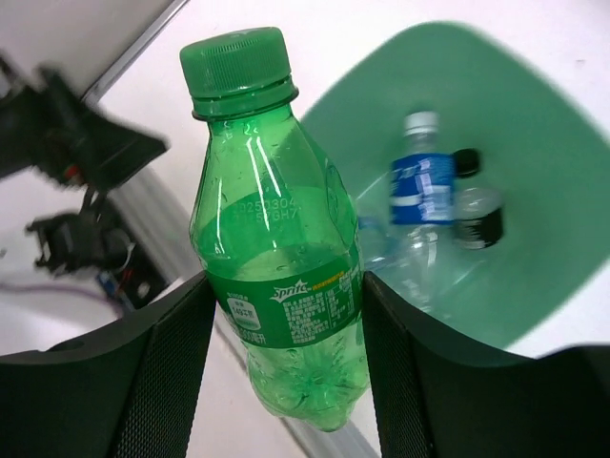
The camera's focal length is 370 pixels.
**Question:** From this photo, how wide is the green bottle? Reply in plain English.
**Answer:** I'd put it at 52 mm.

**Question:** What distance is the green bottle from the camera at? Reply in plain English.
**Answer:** Looks like 108 mm.

